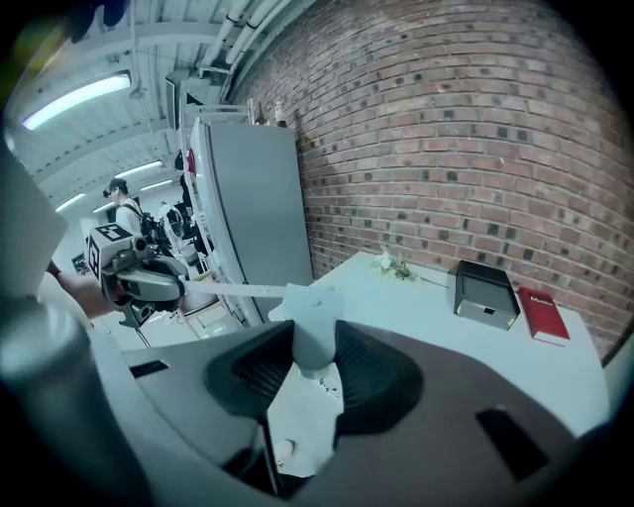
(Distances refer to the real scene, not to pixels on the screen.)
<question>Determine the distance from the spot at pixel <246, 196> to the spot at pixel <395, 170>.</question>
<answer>about 71 centimetres</answer>
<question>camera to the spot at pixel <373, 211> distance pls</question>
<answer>about 70 centimetres</answer>
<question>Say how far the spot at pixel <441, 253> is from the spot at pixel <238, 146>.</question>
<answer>about 105 centimetres</answer>
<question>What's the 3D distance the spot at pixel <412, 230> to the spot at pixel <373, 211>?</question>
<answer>about 21 centimetres</answer>
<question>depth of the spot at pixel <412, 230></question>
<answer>about 60 centimetres</answer>
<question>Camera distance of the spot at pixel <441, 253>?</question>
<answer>about 53 centimetres</answer>
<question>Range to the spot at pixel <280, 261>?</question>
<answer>about 92 centimetres</answer>
